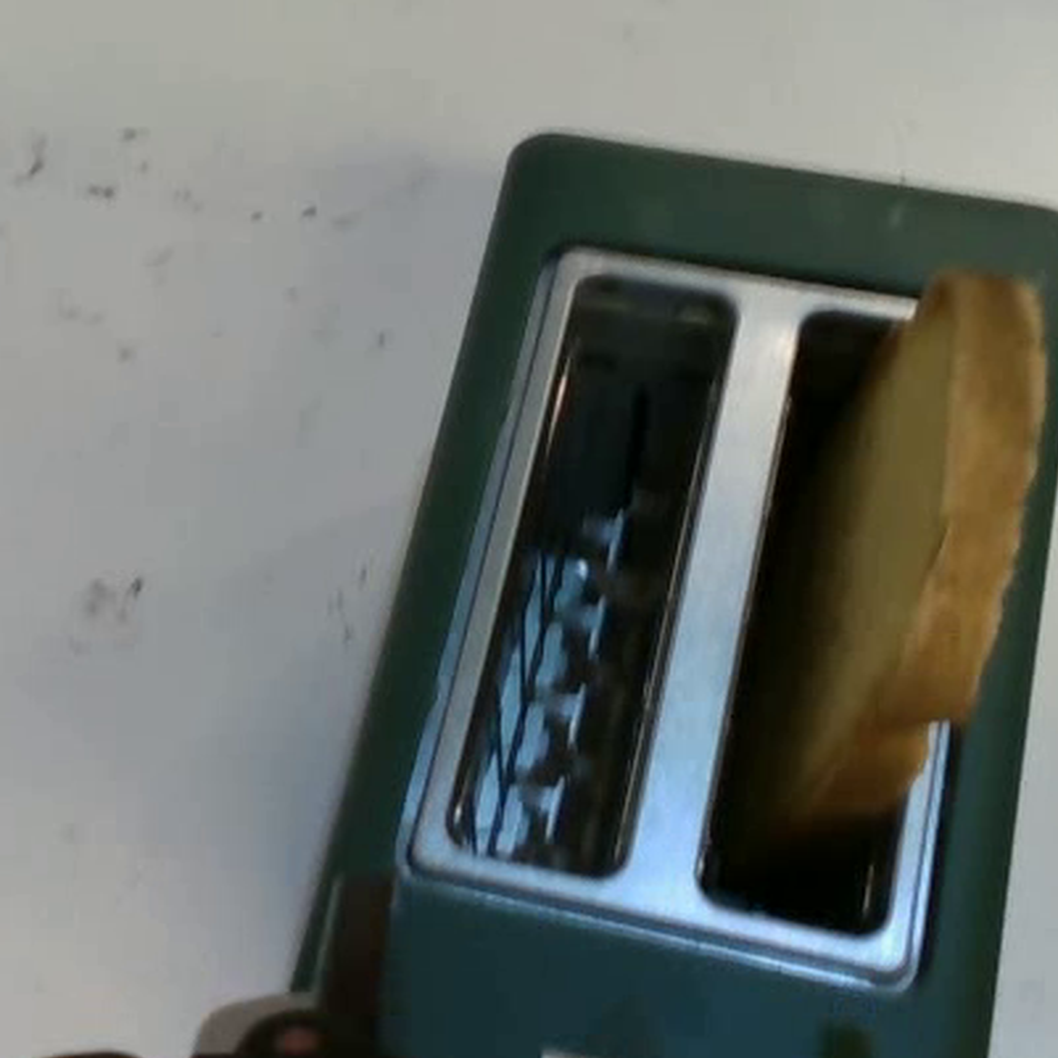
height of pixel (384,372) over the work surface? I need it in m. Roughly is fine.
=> Its height is 0.00 meters.
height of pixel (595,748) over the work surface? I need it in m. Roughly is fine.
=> It's 0.08 meters up.
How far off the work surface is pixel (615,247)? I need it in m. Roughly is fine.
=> Its height is 0.16 meters.
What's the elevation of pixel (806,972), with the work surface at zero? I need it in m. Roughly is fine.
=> It's 0.16 meters up.
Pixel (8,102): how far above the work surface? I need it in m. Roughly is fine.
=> Its height is 0.00 meters.
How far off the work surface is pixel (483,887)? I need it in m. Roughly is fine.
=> Its height is 0.16 meters.
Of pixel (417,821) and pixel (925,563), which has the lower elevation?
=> Pixel (417,821) is lower.
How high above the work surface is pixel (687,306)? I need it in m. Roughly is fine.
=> It's 0.15 meters up.
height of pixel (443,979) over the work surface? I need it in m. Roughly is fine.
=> Its height is 0.16 meters.
